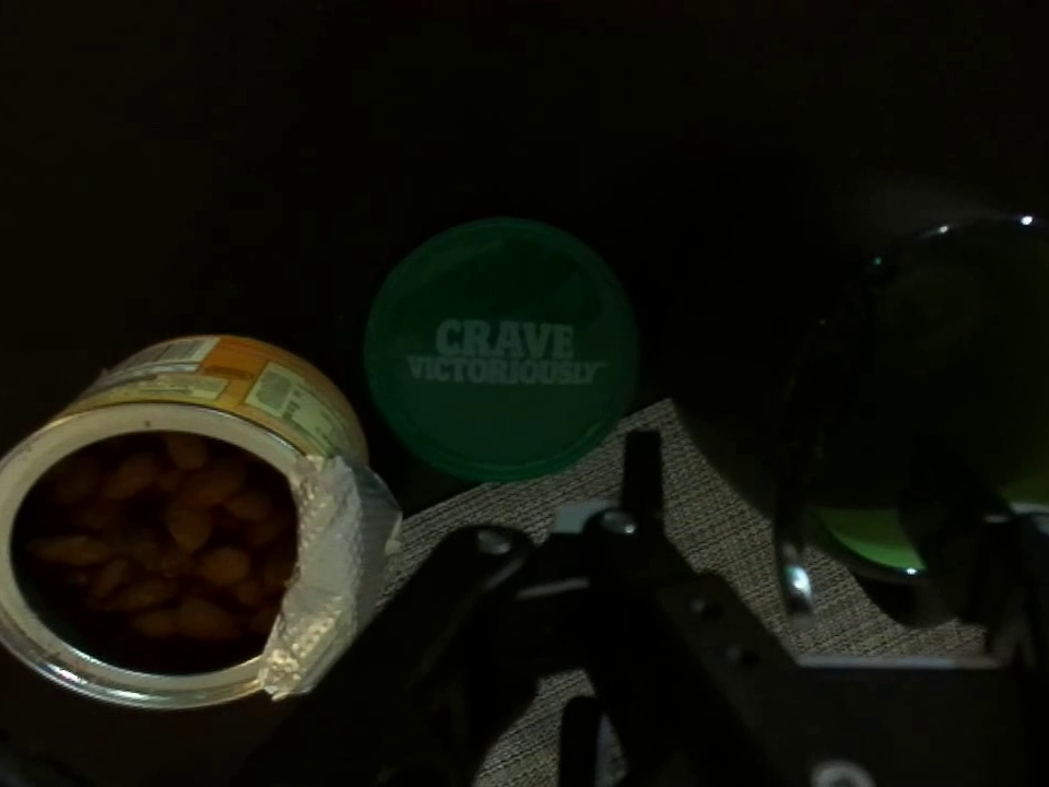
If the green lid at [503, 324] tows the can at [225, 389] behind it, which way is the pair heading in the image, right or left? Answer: right
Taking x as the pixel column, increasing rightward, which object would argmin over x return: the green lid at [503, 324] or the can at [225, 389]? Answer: the can
